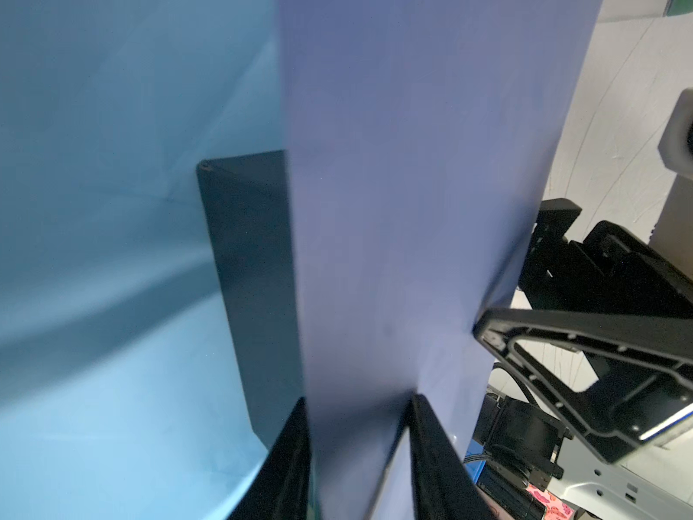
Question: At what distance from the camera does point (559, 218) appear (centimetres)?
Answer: About 18.5 centimetres.

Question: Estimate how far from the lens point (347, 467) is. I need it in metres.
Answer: About 0.077 metres.

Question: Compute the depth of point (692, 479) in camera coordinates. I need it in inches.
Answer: About 20.5 inches.

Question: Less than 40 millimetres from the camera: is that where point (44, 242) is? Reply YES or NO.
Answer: NO.

